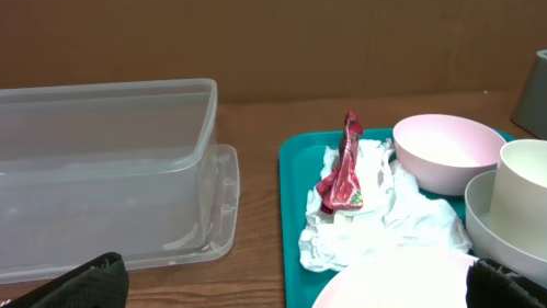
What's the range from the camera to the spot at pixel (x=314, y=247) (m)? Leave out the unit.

0.293

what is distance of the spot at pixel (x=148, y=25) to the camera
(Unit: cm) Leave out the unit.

54.7

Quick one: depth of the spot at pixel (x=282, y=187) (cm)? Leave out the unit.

37.9

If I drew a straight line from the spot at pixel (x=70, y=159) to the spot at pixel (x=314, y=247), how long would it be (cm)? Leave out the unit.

34.5

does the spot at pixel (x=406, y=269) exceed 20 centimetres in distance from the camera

Yes.

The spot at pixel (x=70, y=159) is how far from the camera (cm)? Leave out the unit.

46.8

